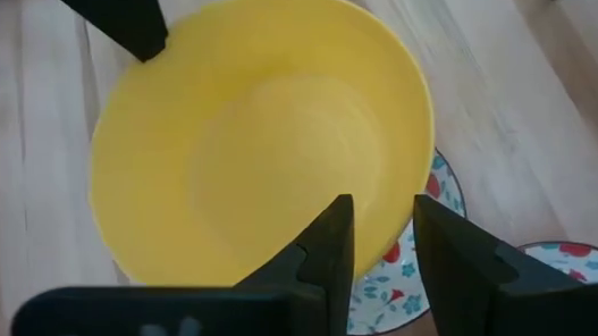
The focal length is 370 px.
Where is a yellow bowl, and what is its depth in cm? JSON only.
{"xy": [269, 119], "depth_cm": 15.9}
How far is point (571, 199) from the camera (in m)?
0.234
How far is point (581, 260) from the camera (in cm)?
18.6
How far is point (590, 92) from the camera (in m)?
0.246
